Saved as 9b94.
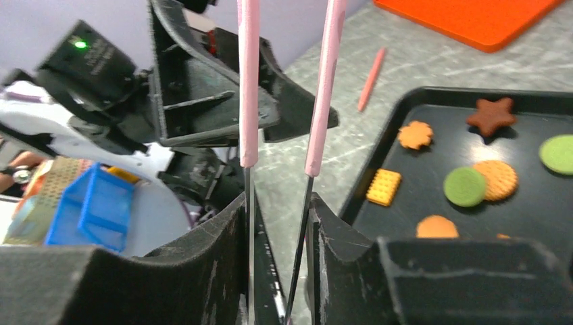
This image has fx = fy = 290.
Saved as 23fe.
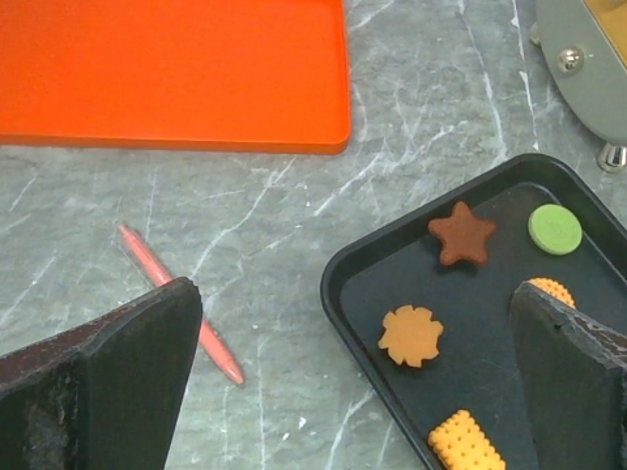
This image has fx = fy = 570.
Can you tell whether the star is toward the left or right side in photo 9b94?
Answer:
right
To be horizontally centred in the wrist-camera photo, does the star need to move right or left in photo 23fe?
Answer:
left
